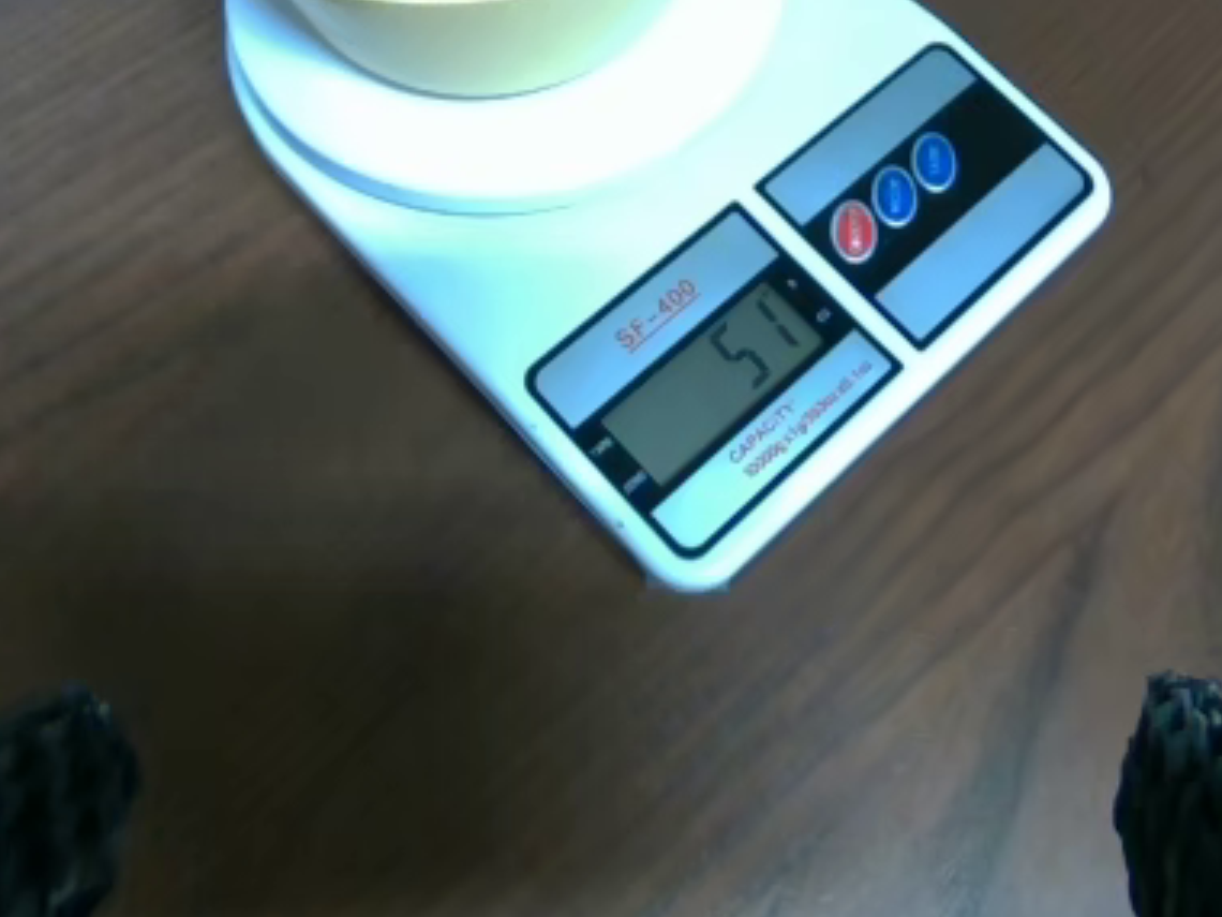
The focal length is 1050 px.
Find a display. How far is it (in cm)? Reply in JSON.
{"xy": [750, 349], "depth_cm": 23.5}
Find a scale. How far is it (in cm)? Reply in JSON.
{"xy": [715, 239], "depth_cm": 24.4}
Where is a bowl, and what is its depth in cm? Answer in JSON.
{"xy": [493, 43], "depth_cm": 21.3}
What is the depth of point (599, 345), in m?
0.23
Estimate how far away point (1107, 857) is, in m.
0.21
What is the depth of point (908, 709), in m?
0.22
